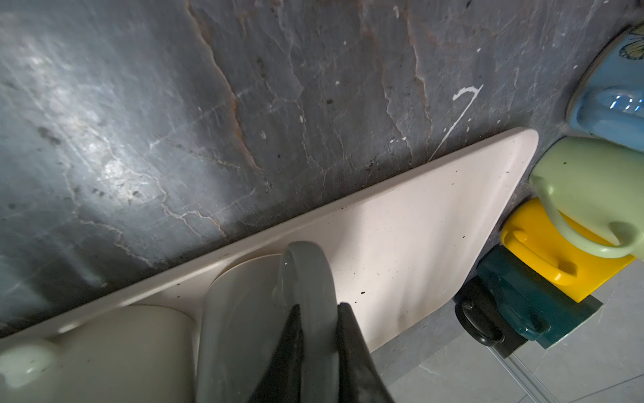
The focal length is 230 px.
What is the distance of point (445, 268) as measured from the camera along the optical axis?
29.8 centimetres

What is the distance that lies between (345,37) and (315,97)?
2.5 cm

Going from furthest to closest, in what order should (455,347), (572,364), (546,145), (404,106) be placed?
(455,347)
(572,364)
(546,145)
(404,106)

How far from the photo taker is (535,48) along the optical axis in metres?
0.149

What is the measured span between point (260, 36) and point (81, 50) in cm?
5.2

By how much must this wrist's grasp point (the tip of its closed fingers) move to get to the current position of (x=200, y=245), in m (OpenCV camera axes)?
(-0.063, -0.024, 0.023)

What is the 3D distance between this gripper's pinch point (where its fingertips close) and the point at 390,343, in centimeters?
38.1

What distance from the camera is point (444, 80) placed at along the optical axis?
0.425 ft

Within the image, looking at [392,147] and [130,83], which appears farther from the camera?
[392,147]

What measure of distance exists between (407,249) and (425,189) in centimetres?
6.8

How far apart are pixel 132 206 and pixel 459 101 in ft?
0.601

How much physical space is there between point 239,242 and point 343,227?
0.069 meters

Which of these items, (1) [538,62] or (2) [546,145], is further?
(2) [546,145]

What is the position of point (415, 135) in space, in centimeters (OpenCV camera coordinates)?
(5.9, -3.3, 14.3)

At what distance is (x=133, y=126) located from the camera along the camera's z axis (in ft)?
0.261

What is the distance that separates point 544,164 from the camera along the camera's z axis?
0.243 meters

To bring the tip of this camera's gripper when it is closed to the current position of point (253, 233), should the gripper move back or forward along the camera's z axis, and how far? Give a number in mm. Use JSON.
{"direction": "forward", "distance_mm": 34}

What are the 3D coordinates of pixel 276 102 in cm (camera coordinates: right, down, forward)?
(-2.0, -3.5, 9.6)

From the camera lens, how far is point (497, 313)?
0.358 metres

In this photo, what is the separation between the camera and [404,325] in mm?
327

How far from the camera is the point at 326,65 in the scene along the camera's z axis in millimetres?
97

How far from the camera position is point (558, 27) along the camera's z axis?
0.148 meters

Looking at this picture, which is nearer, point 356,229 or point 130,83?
point 130,83

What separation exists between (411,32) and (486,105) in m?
0.091

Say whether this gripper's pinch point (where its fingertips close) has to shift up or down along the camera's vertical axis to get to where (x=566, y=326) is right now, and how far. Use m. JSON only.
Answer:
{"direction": "down", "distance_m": 0.099}

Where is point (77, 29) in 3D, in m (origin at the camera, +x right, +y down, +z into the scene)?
(-0.068, -0.042, 0.063)

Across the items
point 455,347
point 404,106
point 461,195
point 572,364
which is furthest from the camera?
point 455,347
